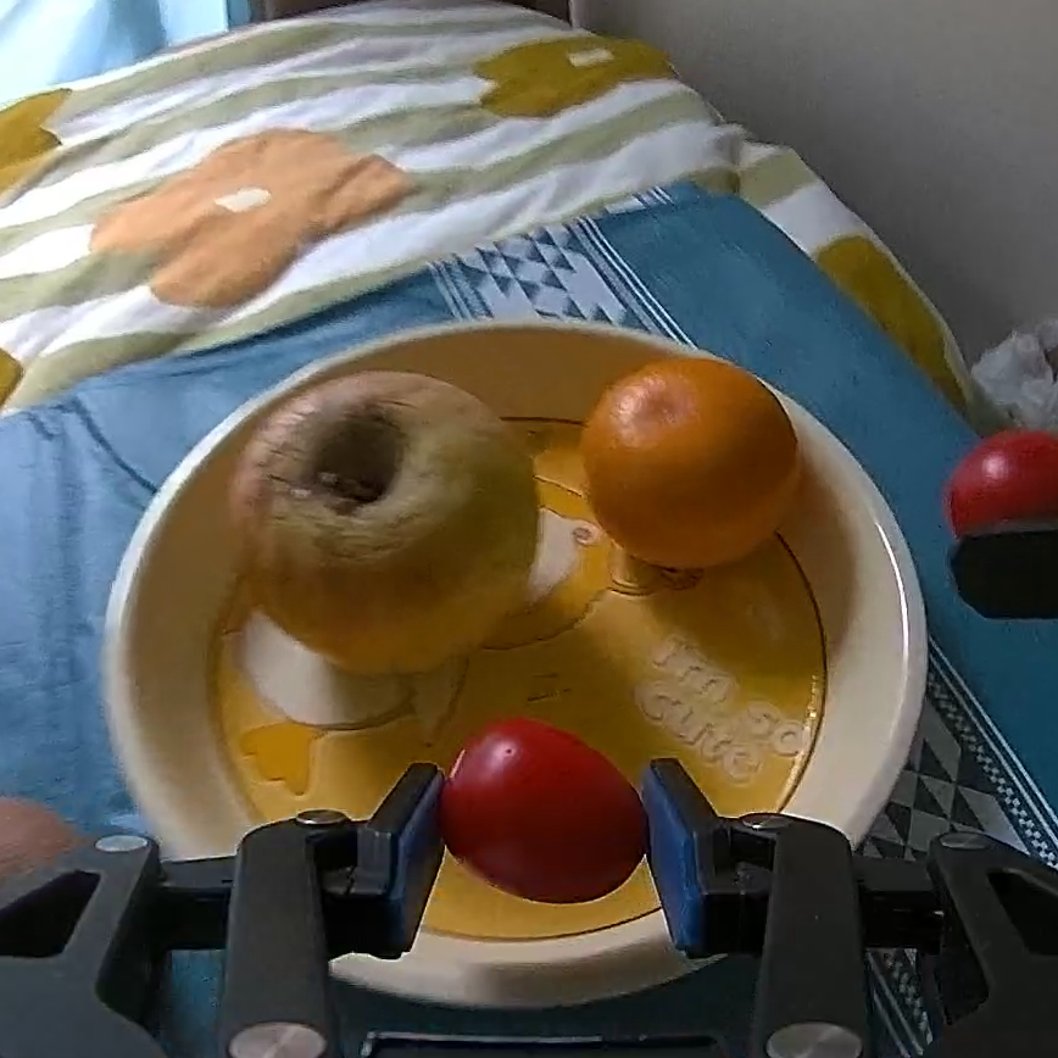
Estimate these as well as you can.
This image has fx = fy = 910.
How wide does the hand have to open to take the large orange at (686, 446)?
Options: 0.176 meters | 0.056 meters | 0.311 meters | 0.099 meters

0.056 meters

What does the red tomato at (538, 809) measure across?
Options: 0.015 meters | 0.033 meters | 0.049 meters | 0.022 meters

0.033 meters

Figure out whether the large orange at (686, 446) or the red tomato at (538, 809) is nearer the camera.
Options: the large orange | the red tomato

the red tomato

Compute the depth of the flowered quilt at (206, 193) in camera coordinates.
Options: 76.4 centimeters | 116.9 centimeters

76.4 centimeters

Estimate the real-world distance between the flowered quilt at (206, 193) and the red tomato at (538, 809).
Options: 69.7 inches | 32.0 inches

32.0 inches

